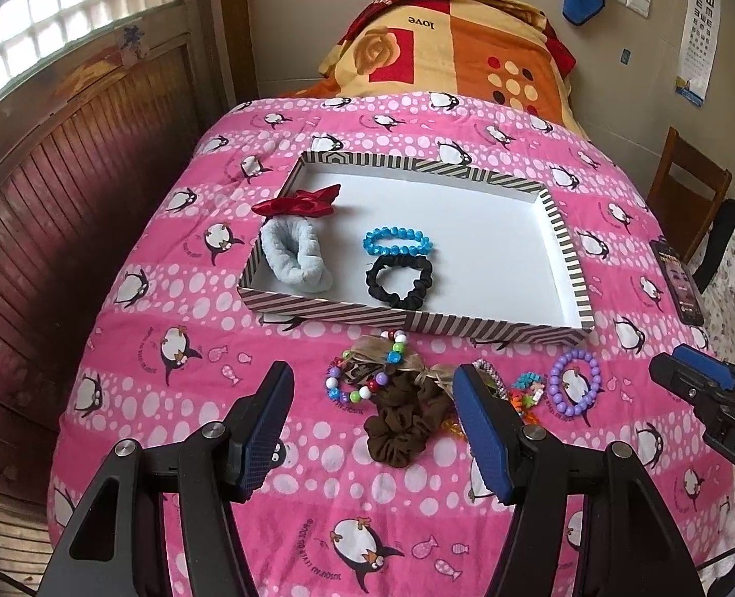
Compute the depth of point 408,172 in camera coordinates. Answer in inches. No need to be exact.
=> Depth: 15 in.
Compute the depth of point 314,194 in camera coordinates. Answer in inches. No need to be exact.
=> Depth: 13 in.
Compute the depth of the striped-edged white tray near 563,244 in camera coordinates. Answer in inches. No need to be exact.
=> Depth: 13 in.
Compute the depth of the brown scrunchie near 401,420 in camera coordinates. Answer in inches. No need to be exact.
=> Depth: 9 in.
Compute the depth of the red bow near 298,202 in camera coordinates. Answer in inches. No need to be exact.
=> Depth: 12 in.
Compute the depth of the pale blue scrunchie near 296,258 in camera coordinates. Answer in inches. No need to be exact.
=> Depth: 12 in.
